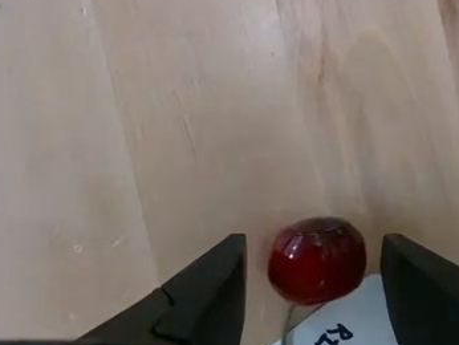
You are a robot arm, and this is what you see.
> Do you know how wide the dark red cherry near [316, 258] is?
2.4 centimetres
